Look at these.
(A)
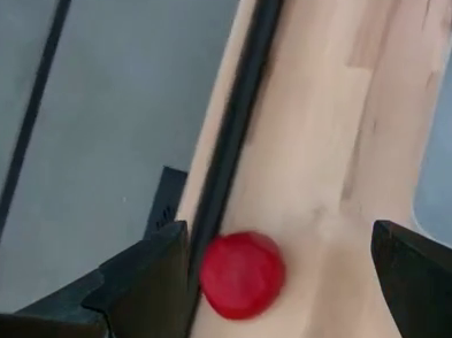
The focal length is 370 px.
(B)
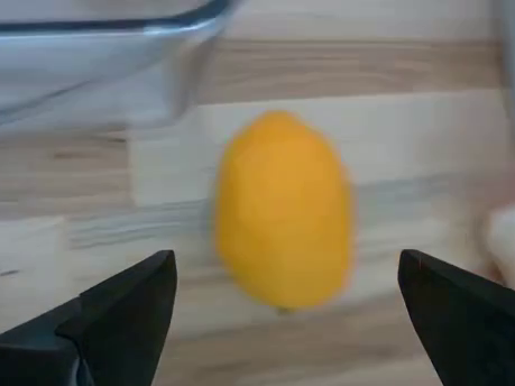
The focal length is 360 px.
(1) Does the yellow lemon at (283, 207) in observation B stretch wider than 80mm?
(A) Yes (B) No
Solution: (B) No
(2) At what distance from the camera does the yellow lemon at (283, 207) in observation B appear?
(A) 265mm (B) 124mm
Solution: (B) 124mm
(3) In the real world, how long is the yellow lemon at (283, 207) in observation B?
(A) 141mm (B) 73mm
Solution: (B) 73mm
